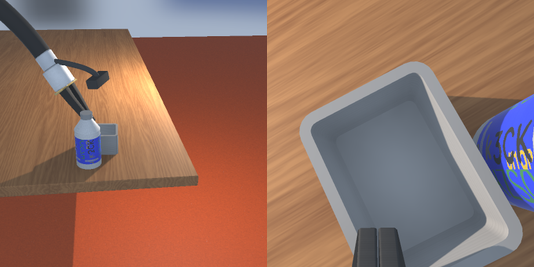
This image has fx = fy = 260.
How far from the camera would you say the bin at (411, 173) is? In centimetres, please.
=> 18.0
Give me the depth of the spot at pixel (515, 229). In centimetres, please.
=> 12.3
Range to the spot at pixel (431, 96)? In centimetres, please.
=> 13.6
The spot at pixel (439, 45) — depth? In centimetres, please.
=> 19.6
